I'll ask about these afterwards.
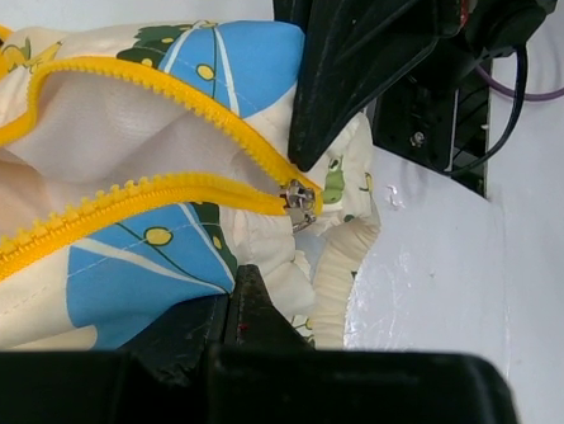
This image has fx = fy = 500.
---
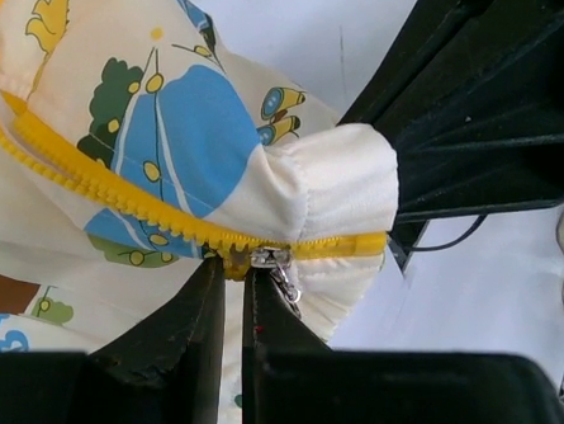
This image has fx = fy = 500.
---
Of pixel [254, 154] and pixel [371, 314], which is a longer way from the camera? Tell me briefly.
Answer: It's pixel [371, 314].
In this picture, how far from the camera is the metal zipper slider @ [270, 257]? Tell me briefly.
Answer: The depth is 130 millimeters.
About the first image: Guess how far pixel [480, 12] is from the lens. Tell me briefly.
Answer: Estimated at 347 millimeters.
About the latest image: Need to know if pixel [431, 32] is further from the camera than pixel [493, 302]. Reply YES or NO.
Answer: NO
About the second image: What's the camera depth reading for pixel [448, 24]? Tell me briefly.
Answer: Close to 120 millimeters.
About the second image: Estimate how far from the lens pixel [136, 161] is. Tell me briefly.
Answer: The camera is 136 millimeters from pixel [136, 161].
